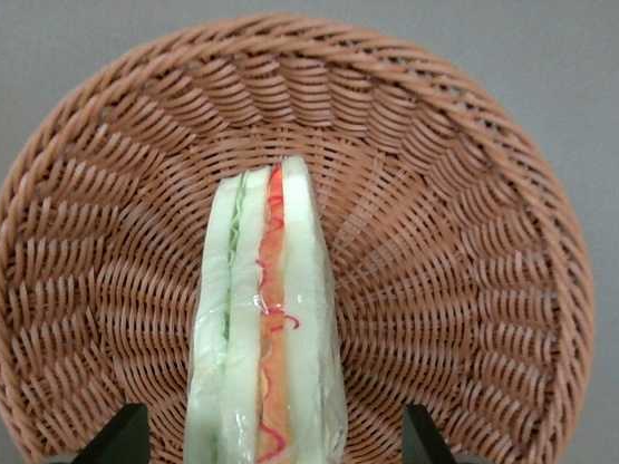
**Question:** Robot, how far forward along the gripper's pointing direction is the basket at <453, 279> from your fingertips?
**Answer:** 79 mm.

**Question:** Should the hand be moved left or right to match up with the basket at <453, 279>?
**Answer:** Right.

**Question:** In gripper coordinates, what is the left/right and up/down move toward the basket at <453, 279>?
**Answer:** 90 mm to the right and 37 mm up.

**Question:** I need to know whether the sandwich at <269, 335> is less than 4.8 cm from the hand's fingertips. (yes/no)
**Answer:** Yes.

